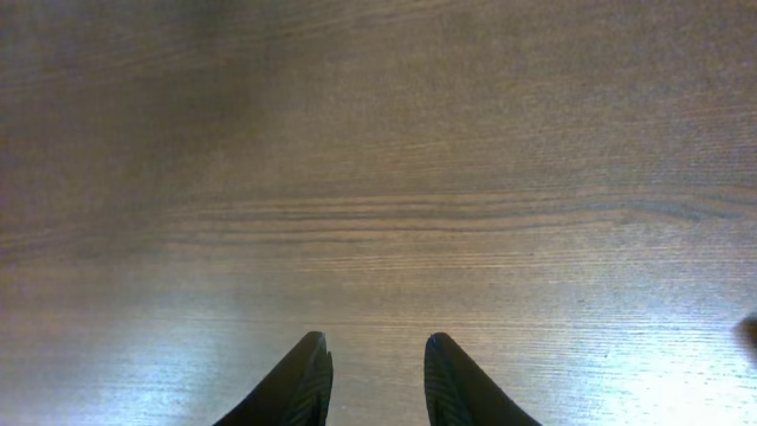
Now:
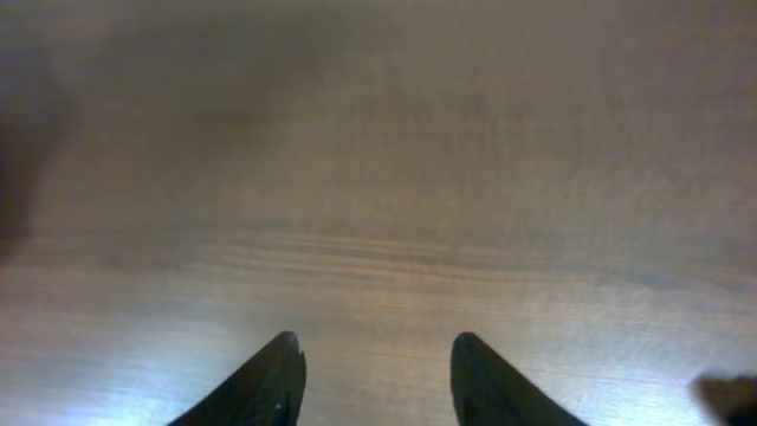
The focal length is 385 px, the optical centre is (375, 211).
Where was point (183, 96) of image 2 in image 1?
[129, 58]
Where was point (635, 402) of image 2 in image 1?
[672, 352]
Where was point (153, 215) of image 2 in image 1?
[116, 197]
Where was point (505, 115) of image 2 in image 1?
[498, 33]
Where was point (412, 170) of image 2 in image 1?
[394, 113]
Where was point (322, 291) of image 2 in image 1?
[307, 261]
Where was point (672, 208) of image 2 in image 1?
[709, 123]
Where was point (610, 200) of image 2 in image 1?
[632, 121]
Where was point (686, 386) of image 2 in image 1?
[731, 329]
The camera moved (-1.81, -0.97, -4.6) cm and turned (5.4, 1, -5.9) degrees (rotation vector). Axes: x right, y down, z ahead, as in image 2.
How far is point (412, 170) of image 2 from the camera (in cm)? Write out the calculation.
In image 1: (394, 113)
Lens distortion: small
With the camera's turn undone = (394, 113) rotated by (-5.4, -1, 5.9) degrees = (395, 153)
Parallax in x = 395 - 412 = -17 px
Pixels from centre = 395 - 375 = 20 px
Depth = (focal length * move right - pixels from centre * move ahead) / parallax = (385 * (-1.81) - 20 * (-4.6)) / (-17) = (-696.85 - (-92)) / (-17) = -604.85 / (-17) = 35.6 cm
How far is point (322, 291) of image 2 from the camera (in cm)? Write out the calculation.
In image 1: (307, 261)
Lens distortion: small
With the camera's turn undone = (307, 261) rotated by (-5.4, -1, 5.9) degrees = (292, 291)
Parallax in x = 292 - 322 = -30 px
Pixels from centre = 292 - 375 = -83 px
Depth = (focal length * move right - pixels from centre * move ahead) / parallax = (385 * (-1.81) - (-83) * (-4.6)) / (-30) = (-696.85 - 381.8) / (-30) = -1078.65 / (-30) = 36.0 cm
